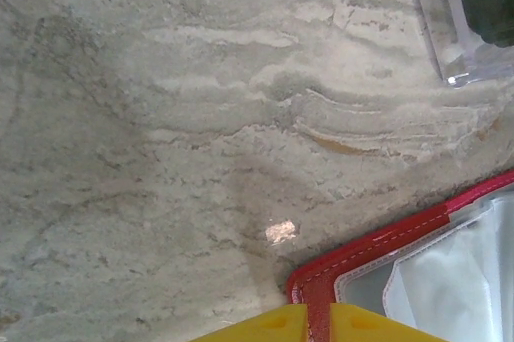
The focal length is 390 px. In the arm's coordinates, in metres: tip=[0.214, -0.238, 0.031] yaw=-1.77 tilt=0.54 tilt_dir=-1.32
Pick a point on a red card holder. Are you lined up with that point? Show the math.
Red card holder: at (311, 282)
Spot straight below the gripper: (287, 292)
Offset right in the picture ≈ 0.007 m
Offset up in the picture ≈ 0.001 m
Picture right, in the arm's axes = (cos(yaw), sin(yaw)) = (cos(-1.77), sin(-1.77)) = (-0.198, -0.980)
Picture up, in the arm's axes = (-sin(yaw), cos(yaw)) = (0.980, -0.198)
Move = offset right * picture right + offset up * picture up = 0.007 * (-0.198, -0.980) + 0.001 * (0.980, -0.198) = (0.000, -0.007) m
Goal = tip + move = (0.214, -0.238) + (0.000, -0.007) = (0.214, -0.245) m
Length of the move = sqrt(0.000^2 + (-0.007)^2) = 0.007 m
Lined up (within 0.02 m)? 0.007 < 0.02, so yes
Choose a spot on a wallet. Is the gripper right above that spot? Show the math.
Wallet: at (495, 271)
Spot straight below the gripper: (287, 292)
Offset right in the picture ≈ 0.083 m
Offset up in the picture ≈ -0.012 m, after correcting for the viewing angle (in raw pixels, the point is above the landing spot)
Picture right, in the arm's axes = (cos(yaw), sin(yaw)) = (cos(-1.77), sin(-1.77)) = (-0.198, -0.980)
Picture up, in the arm's axes = (-sin(yaw), cos(yaw)) = (0.980, -0.198)
Move = offset right * picture right + offset up * picture up = 0.083 * (-0.198, -0.980) + (-0.012) * (0.980, -0.198) = (-0.028, -0.079) m
Goal = tip + move = (0.214, -0.238) + (-0.028, -0.079) = (0.186, -0.317) m
Length of the move = sqrt((-0.028)^2 + (-0.079)^2) = 0.084 m
Lined up (within 0.02 m)? 0.084 >= 0.02, so no
